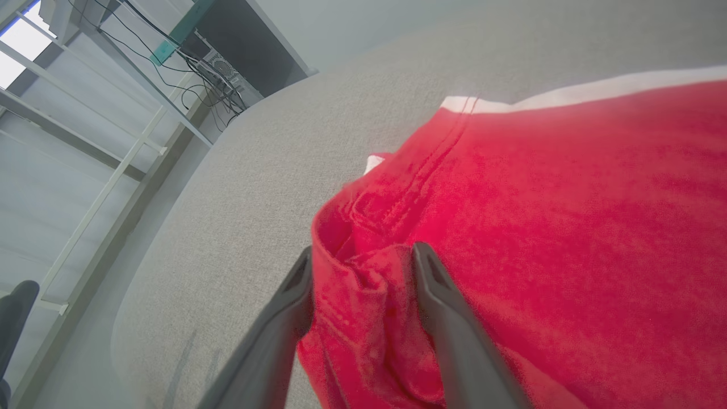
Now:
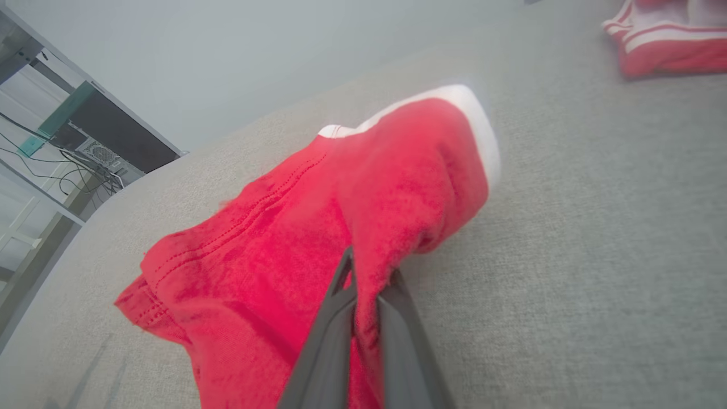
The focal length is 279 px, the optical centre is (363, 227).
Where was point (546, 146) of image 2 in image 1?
out of view
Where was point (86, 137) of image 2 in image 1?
[210, 49]
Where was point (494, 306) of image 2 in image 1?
out of view
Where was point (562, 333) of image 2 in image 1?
out of view
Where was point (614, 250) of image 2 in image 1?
out of view
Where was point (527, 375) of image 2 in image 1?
out of view
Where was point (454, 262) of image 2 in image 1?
out of view
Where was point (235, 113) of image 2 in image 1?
[377, 21]
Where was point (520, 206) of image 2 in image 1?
out of view
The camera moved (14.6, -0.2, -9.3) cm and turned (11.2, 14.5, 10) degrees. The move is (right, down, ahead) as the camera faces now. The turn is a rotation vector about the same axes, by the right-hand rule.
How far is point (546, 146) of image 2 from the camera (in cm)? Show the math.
In image 1: out of view, so can't triangulate
Estimated depth ≈ 16.4 cm
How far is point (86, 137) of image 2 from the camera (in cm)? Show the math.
In image 1: (210, 49)
Lens distortion: too large to triangulate
Estimated depth ≈ 99.2 cm
